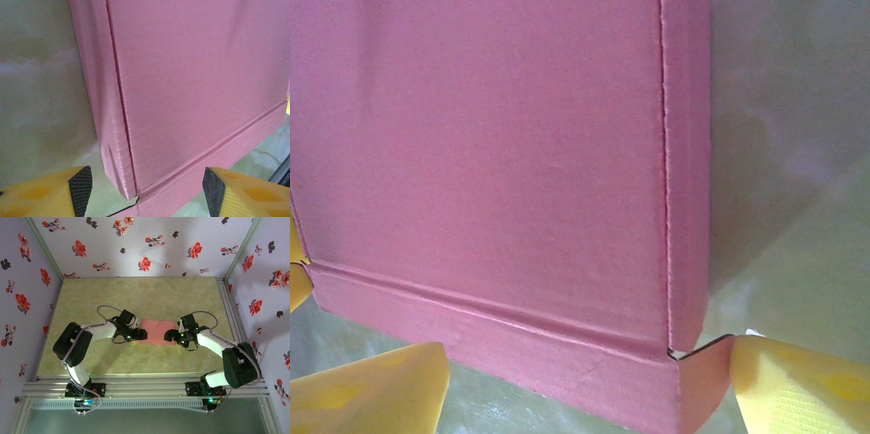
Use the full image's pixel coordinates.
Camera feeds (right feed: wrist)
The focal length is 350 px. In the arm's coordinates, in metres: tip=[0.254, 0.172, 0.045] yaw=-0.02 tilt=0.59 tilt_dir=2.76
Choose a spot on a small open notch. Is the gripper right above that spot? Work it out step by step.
Small open notch: at (680, 353)
Going straight down, the gripper lands at: (596, 347)
Gap right in the picture ≈ 0.021 m
Gap up in the picture ≈ 0.003 m
Picture right, in the arm's axes = (cos(yaw), sin(yaw)) = (cos(-0.02), sin(-0.02)) = (1.000, -0.020)
Picture up, in the arm's axes = (-sin(yaw), cos(yaw)) = (0.020, 1.000)
Move = gap right × picture right + gap up × picture up = 0.021 × (1.000, -0.020) + 0.003 × (0.020, 1.000) = (0.021, 0.003) m
Goal = tip + move = (0.254, 0.172) + (0.021, 0.003) = (0.275, 0.175) m
Length of the move = √(0.021² + 0.003²) = 0.021 m
Lined up (within 0.02 m)? 0.021 ≥ 0.02, so no
